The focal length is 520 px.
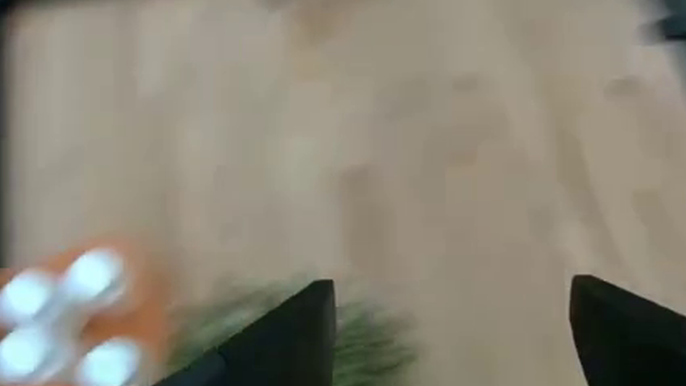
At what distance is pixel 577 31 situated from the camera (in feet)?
1.856

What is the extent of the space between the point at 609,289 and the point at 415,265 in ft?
1.271

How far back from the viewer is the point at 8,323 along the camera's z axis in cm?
43.4

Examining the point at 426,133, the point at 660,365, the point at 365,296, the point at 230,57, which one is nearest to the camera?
the point at 660,365

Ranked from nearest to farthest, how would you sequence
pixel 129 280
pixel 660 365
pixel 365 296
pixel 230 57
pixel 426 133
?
pixel 660 365 < pixel 129 280 < pixel 365 296 < pixel 426 133 < pixel 230 57

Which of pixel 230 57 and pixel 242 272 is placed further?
pixel 230 57

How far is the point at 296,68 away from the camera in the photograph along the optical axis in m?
0.561

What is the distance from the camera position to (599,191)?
1.617 feet

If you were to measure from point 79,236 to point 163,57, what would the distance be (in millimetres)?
202

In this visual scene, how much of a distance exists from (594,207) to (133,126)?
0.462m

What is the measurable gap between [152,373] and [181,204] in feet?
0.501

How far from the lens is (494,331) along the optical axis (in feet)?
1.470

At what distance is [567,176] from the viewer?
0.501 metres

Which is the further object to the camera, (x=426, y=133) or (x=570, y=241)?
(x=426, y=133)

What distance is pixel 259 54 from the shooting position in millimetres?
570

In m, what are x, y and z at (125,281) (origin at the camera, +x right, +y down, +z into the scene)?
(-0.168, 0.069, 0.426)

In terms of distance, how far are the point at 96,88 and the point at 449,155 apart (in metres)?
0.365

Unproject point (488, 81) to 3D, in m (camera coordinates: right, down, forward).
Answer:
(0.156, -0.119, 0.546)

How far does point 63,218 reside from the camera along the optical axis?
0.509 metres

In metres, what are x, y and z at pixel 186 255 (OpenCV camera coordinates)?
(-0.140, 0.057, 0.490)

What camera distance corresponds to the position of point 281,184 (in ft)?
1.679

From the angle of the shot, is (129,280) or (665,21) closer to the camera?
(129,280)

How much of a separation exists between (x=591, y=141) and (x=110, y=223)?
47.5cm
